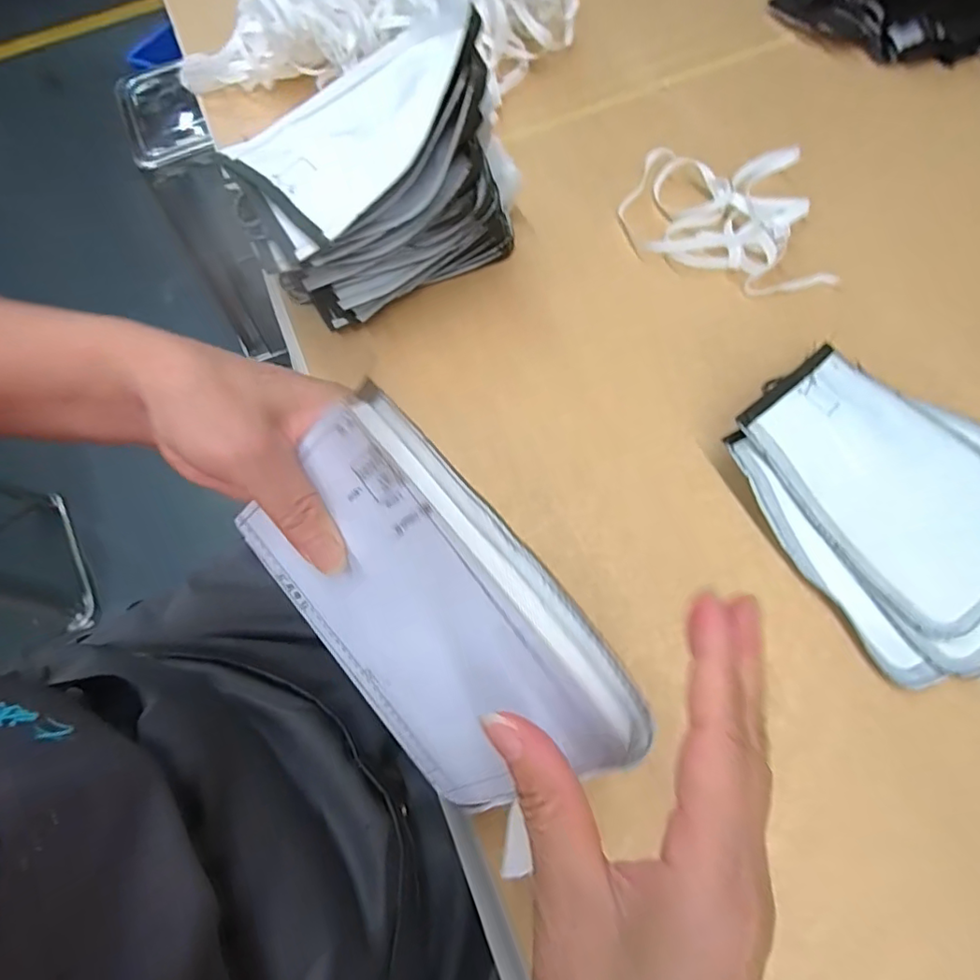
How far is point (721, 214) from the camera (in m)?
0.465
